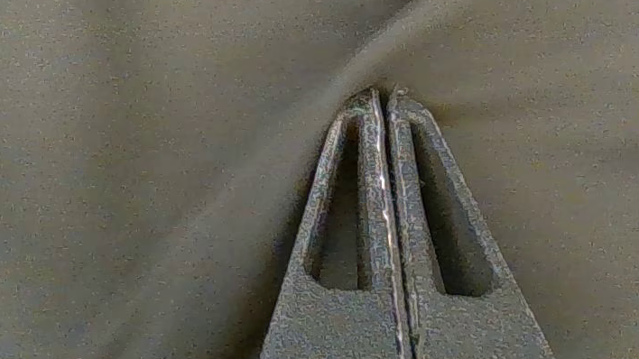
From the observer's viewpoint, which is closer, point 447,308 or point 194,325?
point 447,308

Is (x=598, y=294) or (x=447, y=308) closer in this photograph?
(x=447, y=308)

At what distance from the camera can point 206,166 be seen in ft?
0.466

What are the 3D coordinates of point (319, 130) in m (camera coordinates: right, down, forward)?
(0.000, -0.011, 0.129)

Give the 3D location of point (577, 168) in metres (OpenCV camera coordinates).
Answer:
(0.059, -0.003, 0.134)

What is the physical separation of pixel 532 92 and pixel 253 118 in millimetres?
65

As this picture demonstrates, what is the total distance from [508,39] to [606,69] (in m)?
0.023

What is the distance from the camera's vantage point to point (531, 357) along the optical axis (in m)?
0.079

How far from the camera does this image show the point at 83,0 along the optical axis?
14.4 cm

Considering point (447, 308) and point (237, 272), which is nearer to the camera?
point (447, 308)

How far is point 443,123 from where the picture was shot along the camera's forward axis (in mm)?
133

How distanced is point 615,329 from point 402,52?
7.9cm

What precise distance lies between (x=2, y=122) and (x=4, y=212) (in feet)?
0.074

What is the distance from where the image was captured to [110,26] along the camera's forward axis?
145mm

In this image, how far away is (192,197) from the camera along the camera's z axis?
0.466ft

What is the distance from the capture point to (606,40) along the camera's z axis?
0.428 ft

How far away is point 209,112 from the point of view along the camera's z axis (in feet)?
0.468

